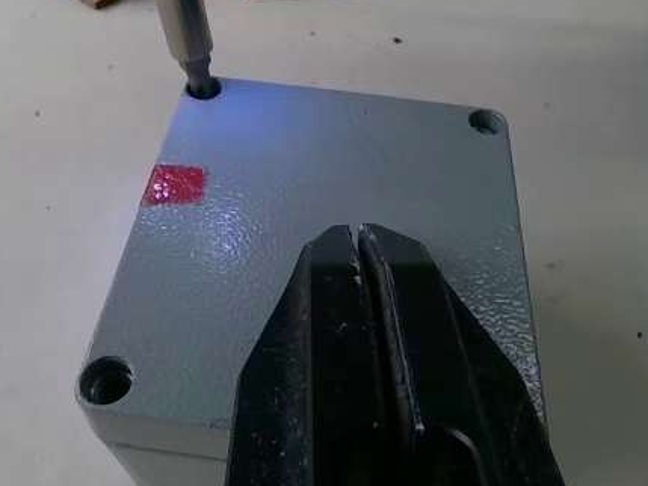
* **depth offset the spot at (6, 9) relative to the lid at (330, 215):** 10.9 centimetres.
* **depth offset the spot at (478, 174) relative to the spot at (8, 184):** -5.3 centimetres.
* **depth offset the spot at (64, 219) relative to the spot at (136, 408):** 8.0 centimetres.
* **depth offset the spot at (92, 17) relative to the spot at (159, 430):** 13.1 centimetres.
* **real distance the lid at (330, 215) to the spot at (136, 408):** 4.9 centimetres.
